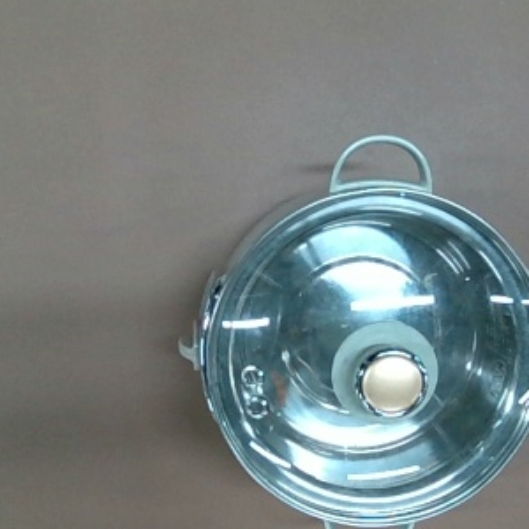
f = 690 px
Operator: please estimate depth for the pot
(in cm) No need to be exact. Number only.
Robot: 44
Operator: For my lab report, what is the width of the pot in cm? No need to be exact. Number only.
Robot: 24
